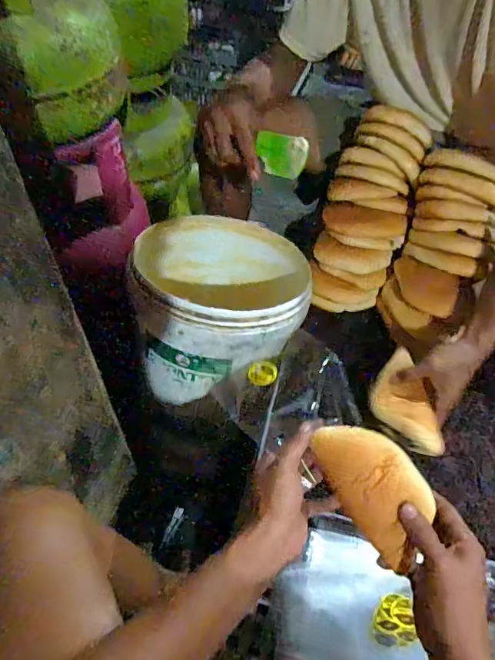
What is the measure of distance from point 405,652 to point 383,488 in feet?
0.755

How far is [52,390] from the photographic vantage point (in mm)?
463

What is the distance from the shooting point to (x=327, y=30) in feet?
2.596

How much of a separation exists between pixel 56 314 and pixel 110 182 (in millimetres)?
332

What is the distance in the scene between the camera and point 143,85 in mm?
798

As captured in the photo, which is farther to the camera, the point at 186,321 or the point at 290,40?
the point at 290,40

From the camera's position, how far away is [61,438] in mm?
503

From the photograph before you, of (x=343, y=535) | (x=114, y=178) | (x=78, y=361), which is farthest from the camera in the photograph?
(x=114, y=178)

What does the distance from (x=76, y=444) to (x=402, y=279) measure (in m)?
0.558

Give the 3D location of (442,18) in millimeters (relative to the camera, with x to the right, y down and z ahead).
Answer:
(293, -467, 672)

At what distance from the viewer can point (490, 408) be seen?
685mm

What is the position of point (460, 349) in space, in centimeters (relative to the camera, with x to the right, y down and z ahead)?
(28.9, 2.7, 60.7)

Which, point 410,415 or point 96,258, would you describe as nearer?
point 410,415

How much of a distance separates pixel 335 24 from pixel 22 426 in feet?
2.656

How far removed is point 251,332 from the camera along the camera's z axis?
2.176 ft

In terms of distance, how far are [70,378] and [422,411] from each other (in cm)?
45.0

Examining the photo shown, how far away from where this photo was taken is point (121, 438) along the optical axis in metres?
0.654

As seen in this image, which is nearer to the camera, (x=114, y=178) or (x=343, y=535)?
(x=343, y=535)

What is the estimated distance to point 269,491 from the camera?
0.424m

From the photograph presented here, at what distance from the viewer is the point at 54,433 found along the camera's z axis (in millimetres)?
485

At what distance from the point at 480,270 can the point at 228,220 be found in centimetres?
43.3

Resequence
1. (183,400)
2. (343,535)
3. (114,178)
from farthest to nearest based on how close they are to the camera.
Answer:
(183,400), (114,178), (343,535)

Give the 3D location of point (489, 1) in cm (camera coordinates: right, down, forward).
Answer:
(32.7, -44.5, 60.6)
